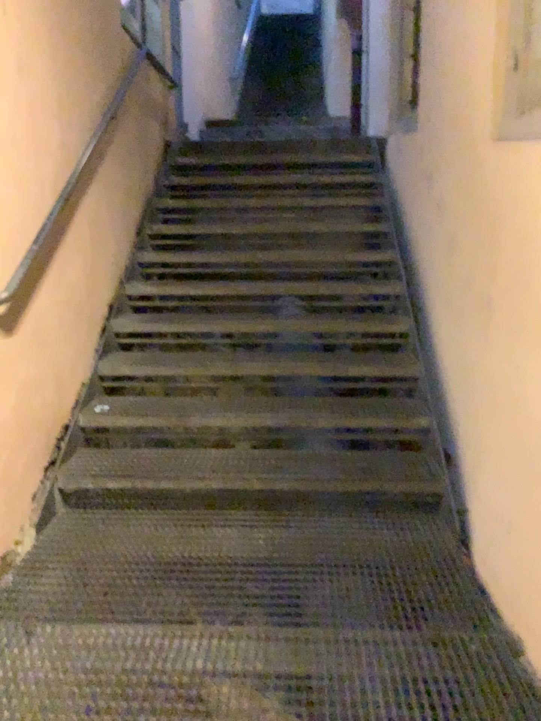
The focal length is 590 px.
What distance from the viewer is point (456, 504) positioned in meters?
2.46

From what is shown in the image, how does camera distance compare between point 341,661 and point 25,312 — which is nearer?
point 341,661

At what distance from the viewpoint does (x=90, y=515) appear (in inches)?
97.5

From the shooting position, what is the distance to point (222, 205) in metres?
4.18

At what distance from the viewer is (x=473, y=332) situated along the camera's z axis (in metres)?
2.50

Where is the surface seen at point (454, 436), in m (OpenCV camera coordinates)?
(0.82, 0.38, 2.66)

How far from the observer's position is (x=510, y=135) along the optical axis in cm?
209

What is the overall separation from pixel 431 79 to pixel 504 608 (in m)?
2.76

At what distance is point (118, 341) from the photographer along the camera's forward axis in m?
3.26

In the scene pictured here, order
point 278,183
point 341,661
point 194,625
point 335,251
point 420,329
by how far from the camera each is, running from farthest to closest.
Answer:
1. point 278,183
2. point 335,251
3. point 420,329
4. point 194,625
5. point 341,661

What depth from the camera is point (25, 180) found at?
2.35 meters

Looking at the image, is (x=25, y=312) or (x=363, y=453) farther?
(x=363, y=453)

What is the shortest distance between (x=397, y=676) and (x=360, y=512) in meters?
0.87

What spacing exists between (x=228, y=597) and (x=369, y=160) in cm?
379

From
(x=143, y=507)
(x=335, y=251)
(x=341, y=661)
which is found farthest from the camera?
(x=335, y=251)

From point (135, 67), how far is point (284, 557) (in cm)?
338

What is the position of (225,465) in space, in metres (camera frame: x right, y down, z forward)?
(-0.19, 0.49, 2.60)

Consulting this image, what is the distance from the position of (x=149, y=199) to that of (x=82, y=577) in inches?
116

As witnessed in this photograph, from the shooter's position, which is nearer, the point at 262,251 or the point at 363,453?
the point at 363,453

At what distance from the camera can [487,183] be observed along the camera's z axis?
2314mm

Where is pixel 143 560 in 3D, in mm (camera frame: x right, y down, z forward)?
(-454, 752, 2146)

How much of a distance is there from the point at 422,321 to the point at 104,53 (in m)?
2.38

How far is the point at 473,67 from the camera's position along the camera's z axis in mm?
2480
